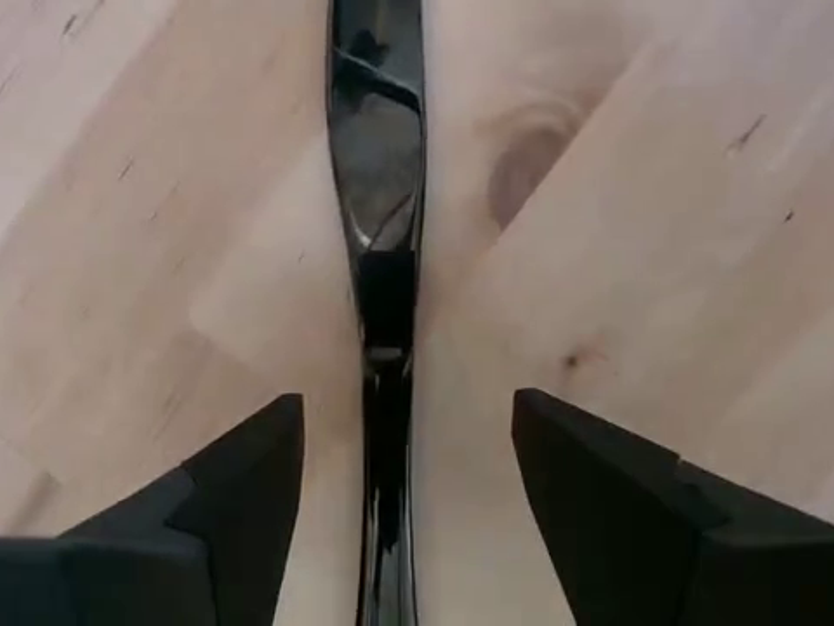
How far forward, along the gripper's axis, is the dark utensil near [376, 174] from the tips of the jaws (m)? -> 0.027m
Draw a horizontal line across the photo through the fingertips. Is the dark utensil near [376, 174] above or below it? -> above
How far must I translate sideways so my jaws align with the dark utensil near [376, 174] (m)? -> left: 0.007m
